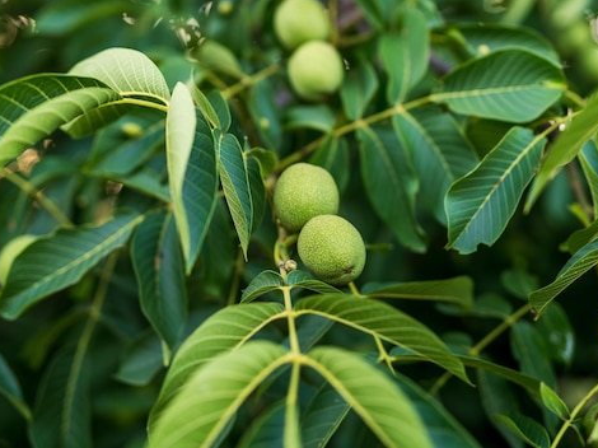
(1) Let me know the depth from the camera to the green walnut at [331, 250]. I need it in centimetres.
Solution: 74.4 cm
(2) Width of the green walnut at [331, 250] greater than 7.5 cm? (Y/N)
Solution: N
